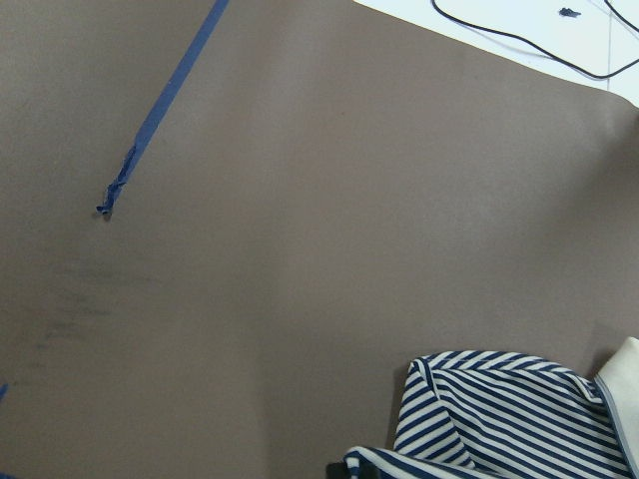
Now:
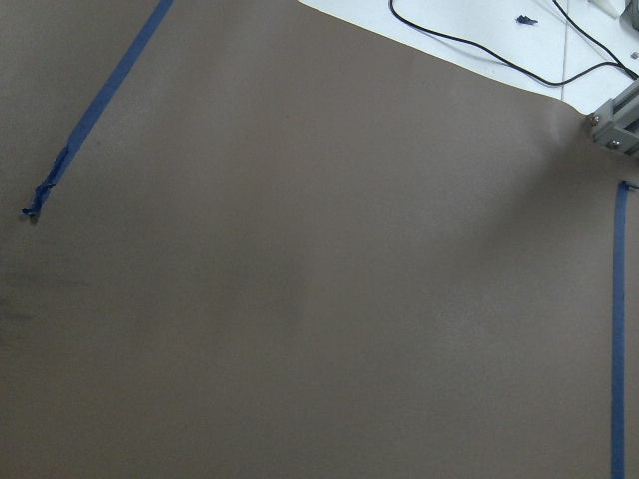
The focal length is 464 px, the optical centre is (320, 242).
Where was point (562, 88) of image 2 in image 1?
[608, 81]
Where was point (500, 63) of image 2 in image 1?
[544, 56]
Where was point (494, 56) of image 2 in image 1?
[537, 49]
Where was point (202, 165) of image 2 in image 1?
[263, 162]
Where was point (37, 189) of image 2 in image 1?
[108, 187]
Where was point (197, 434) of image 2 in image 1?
[271, 427]
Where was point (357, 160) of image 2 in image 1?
[414, 156]
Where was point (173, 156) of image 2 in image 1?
[235, 154]
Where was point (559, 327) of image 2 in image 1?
[622, 323]
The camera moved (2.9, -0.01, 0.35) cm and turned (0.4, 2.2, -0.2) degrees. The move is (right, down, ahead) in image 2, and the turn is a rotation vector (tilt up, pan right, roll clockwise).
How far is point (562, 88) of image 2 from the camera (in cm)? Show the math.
Match in image 1: (608, 81)
Lens distortion: small
Without the rotation = (608, 81) rotated by (-0.4, -2.2, 0.2) degrees = (584, 89)
Parallax in x = 584 - 562 = 22 px
Pixels from centre = 584 - 320 = 264 px
Depth = (focal length * move right - pixels from centre * move ahead) / parallax = (464 * 2.9 - 264 * 0.35) / 22 = (1345.6 - 92.4) / 22 = 1253.2 / 22 = 57.0 cm
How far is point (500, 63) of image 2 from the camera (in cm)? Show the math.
Match in image 1: (544, 56)
Lens distortion: small
Without the rotation = (544, 56) rotated by (-0.4, -2.2, 0.2) degrees = (522, 64)
Parallax in x = 522 - 500 = 22 px
Pixels from centre = 522 - 320 = 202 px
Depth = (focal length * move right - pixels from centre * move ahead) / parallax = (464 * 2.9 - 202 * 0.35) / 22 = (1345.6 - 70.7) / 22 = 1274.9 / 22 = 58.0 cm
